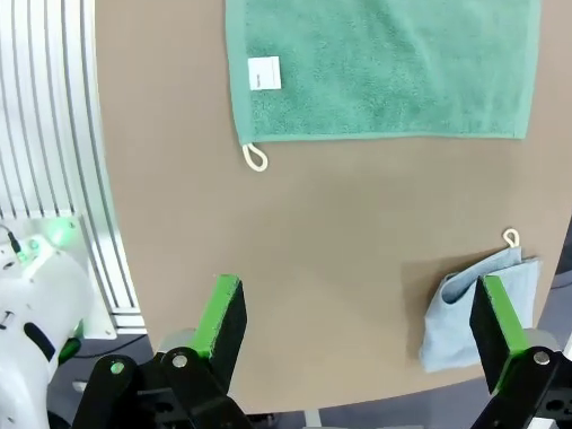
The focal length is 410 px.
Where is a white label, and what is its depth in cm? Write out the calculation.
Position in the image: (264, 69)
Edge pixels: (250, 74), (279, 72)
Span in the image = sqrt((279 - 250)**2 + (74 - 72)**2) = 29 px
Actual span ~ 2.9 cm
Depth = focal length * actual span / span in the image = 410 * 2.9 / 29 = 41.0 cm
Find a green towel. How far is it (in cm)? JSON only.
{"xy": [396, 10], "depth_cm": 38.3}
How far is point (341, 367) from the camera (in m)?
0.551
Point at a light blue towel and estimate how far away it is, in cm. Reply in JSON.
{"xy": [449, 346], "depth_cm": 53.5}
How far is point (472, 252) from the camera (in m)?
0.520
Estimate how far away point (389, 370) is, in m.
0.575
